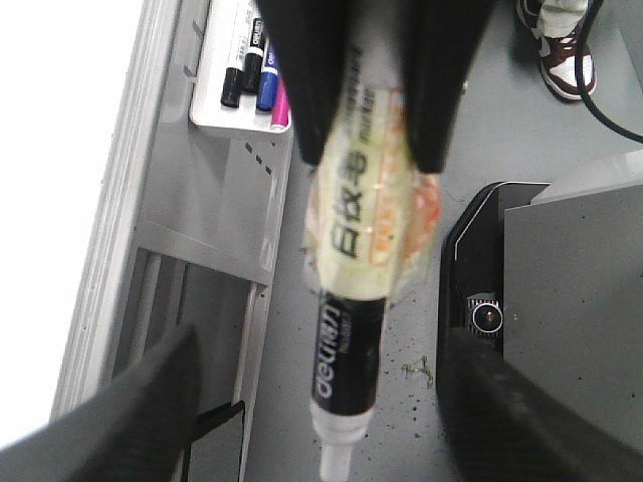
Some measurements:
Report the depth value at point x=322, y=174. Spell it out.
ten centimetres
is the camera less than 5 centimetres away from point x=345, y=24
(yes/no)
no
Need to know how much deeper point x=526, y=293 is than point x=176, y=391. Spell it out.
sixty-four centimetres
what is distance of point x=104, y=176 to the camera
Spell it out.
twenty-five centimetres
How far back is point x=565, y=325 relative to point x=531, y=402, as seen by the camera? Spell it out.
fifty-five centimetres
dist point x=104, y=176 to point x=531, y=402? Spell it out.
twenty-two centimetres
If you stretched a string from point x=176, y=391 straight to point x=526, y=293, how long would it be? Spell it out.
seventy-two centimetres
